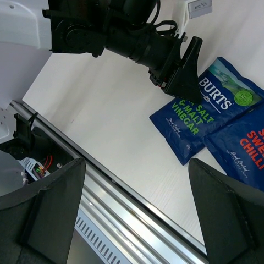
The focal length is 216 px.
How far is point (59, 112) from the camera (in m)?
0.64
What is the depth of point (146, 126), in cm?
48.5
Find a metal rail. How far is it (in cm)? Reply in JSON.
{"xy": [114, 203], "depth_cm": 46.0}
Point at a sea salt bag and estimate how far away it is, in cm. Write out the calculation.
Position in the image: (208, 115)
Endpoints: (165, 139), (243, 77)
Apparent size = sqrt((243 - 165)^2 + (139 - 77)^2) = 100 px
Real size: about 18.8 cm
Depth = focal length * real size / apparent size = 216 * 18.8 / 100 = 40.6 cm
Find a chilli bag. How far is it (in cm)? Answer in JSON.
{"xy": [263, 148], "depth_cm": 34.3}
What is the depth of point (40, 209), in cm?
8.2
